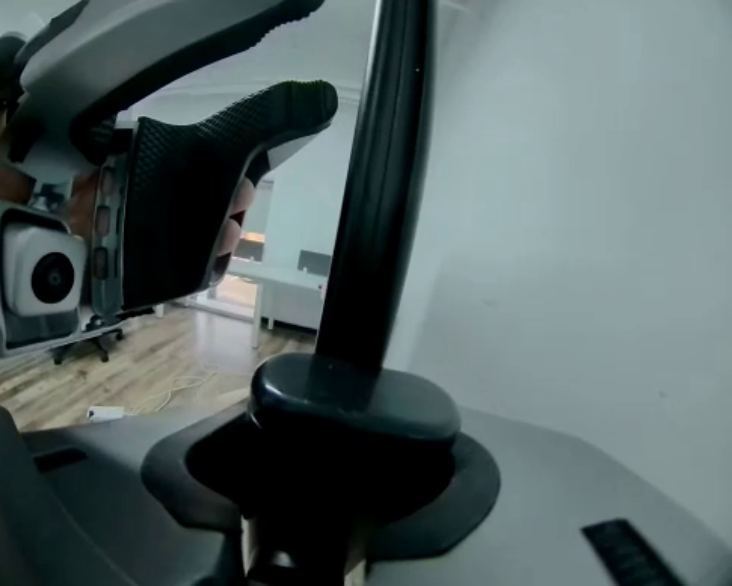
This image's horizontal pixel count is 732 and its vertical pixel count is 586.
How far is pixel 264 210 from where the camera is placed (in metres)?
2.153

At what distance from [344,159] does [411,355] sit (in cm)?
198.6

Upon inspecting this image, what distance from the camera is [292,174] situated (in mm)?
2098

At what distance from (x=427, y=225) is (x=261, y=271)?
1.417 meters

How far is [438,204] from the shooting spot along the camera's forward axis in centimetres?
143.9

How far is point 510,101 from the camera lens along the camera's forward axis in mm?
737

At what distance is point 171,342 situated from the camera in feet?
4.849

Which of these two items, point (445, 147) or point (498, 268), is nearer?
point (498, 268)

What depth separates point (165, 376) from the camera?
3.698 ft

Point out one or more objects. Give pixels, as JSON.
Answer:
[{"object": "black round knob", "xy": [349, 410]}]

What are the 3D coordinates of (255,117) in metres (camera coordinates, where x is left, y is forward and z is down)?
(0.041, 0.066, -0.068)

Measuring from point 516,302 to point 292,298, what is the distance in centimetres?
198.8

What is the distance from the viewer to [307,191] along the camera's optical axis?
84.50 inches

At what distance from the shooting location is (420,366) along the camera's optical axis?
1337mm

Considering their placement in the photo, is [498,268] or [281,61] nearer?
[498,268]

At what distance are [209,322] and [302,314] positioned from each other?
99.1cm

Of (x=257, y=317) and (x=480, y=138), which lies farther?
(x=257, y=317)

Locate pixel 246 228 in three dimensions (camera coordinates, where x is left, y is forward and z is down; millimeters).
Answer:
(1268, 2155, -683)
